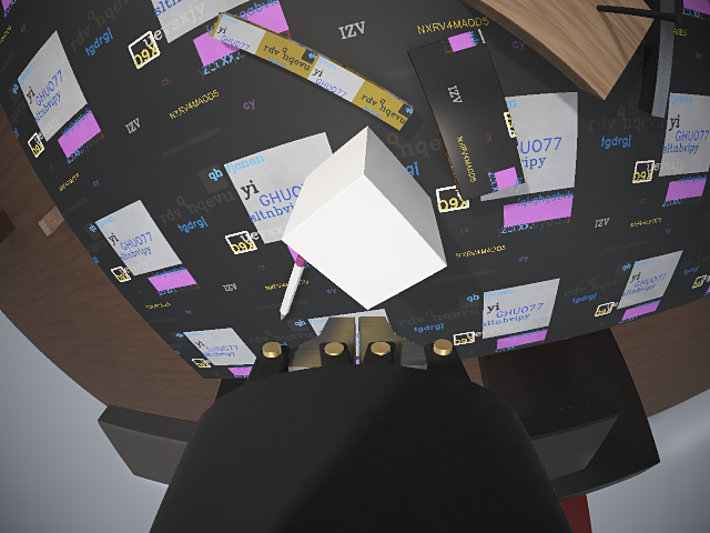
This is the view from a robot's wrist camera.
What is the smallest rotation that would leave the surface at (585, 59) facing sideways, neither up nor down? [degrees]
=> 90 deg
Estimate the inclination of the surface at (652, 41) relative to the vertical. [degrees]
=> 0 deg
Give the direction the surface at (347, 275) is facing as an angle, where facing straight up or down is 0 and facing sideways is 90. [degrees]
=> 0 deg
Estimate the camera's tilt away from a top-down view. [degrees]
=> 42 deg
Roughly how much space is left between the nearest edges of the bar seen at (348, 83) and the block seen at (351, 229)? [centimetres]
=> 1.1 centimeters
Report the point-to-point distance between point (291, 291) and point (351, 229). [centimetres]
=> 15.5 centimeters
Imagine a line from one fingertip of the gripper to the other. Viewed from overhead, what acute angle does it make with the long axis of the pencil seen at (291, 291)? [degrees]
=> 69 deg
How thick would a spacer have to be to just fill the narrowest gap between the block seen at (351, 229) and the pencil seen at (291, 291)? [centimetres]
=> 5.4 centimeters
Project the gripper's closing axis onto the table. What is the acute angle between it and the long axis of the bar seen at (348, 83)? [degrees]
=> 31 deg
